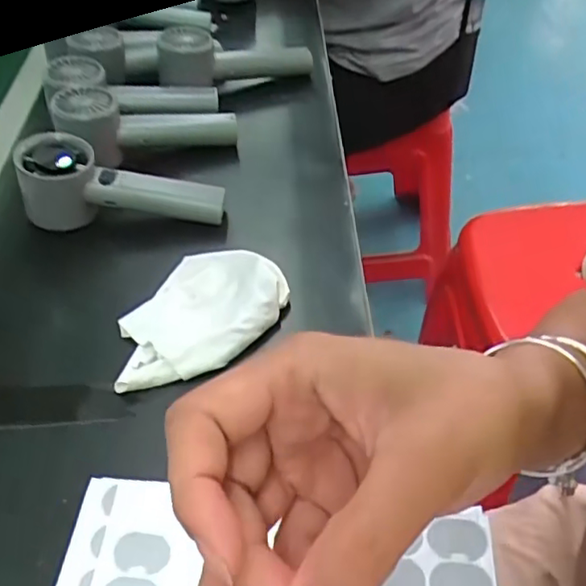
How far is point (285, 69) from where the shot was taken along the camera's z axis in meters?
0.719

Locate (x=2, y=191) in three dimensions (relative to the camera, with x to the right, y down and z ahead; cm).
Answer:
(-23.9, -8.4, 50.3)

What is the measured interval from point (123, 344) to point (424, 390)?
289 millimetres

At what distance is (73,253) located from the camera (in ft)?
1.688

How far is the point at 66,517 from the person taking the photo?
33.7cm

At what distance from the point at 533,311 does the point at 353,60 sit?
56.7 cm

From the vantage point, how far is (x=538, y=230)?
92.5cm

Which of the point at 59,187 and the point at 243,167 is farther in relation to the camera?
the point at 243,167

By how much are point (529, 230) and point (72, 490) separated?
770mm

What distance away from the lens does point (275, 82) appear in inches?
27.54

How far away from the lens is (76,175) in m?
0.484

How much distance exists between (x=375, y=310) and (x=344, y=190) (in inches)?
34.60

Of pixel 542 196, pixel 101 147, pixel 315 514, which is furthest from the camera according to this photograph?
pixel 542 196

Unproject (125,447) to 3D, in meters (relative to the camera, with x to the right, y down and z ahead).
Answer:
(-0.100, 0.092, 0.366)

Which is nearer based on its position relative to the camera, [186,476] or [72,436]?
[186,476]

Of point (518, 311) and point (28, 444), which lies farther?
point (518, 311)

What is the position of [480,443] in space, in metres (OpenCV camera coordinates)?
(0.050, 0.040, 0.163)

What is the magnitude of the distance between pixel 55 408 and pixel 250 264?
0.164m

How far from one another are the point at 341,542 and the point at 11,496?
261 millimetres

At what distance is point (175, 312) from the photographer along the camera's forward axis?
42.1 cm

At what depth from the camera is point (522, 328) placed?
1030mm

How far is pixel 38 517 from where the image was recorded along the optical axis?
0.335m

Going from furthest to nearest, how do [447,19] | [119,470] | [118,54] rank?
[447,19]
[118,54]
[119,470]
